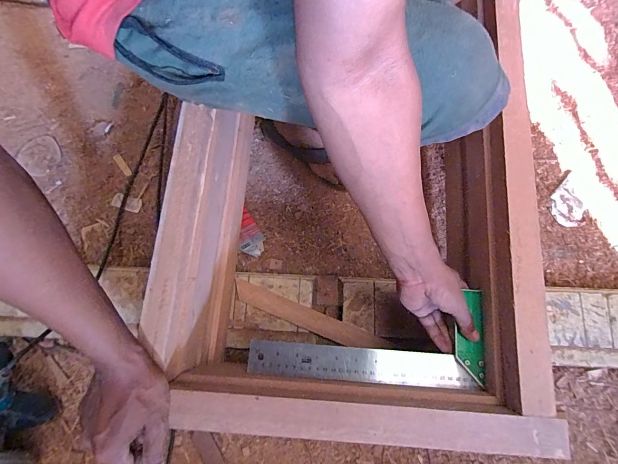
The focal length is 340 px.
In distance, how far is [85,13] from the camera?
0.362 metres

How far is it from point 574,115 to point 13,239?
102.4cm

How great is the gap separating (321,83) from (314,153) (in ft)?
1.411

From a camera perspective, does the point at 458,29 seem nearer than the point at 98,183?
Yes

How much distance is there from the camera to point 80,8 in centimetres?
36.1

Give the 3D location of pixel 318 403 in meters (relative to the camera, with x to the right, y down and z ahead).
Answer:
(0.011, 0.188, 0.380)

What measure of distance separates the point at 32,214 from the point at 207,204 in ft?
0.746

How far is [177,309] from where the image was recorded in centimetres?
42.4

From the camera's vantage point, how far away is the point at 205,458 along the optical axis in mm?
616

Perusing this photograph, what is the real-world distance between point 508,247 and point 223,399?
37.7cm

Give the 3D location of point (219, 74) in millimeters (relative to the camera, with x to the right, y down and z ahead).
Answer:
(-92, -163, 352)

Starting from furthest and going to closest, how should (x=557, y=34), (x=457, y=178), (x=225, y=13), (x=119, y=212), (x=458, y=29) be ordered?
(x=557, y=34)
(x=119, y=212)
(x=457, y=178)
(x=225, y=13)
(x=458, y=29)

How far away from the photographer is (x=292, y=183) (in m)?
0.742

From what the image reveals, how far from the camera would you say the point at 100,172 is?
2.504 ft

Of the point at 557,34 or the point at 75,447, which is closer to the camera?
the point at 75,447

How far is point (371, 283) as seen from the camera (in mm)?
626

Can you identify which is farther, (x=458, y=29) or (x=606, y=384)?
(x=606, y=384)

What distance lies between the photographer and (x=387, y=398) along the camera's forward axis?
391 millimetres

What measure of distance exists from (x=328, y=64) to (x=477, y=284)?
1.202 feet

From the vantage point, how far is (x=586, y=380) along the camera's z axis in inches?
24.35

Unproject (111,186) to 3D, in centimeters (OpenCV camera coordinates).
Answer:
(-42.4, -9.9, 75.0)

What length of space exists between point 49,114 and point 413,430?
3.186 ft

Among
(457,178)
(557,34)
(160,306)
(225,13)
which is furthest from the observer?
(557,34)
